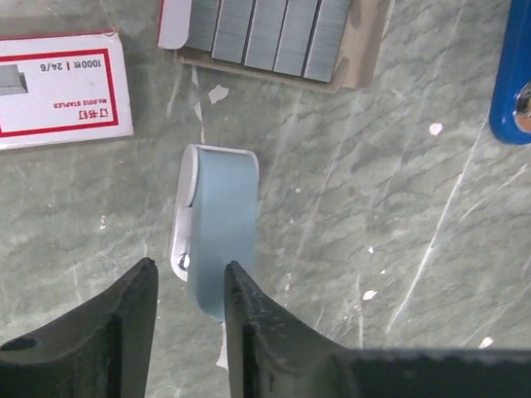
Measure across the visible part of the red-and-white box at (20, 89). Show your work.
Real span ~ 3.7 cm
Endpoints: (15, 37), (27, 146)
Span in the image = sqrt((27 - 15)**2 + (146 - 37)**2) = 110 px
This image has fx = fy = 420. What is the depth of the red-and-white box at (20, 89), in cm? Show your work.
Distance from the camera = focal length * real span / span in the image = 420 * 3.7 / 110 = 14.1 cm
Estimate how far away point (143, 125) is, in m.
0.175
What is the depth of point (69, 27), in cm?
15.6
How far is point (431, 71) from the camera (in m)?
0.195
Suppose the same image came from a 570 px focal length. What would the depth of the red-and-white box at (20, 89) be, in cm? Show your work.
Distance from the camera = focal length * real span / span in the image = 570 * 3.7 / 110 = 19.2 cm
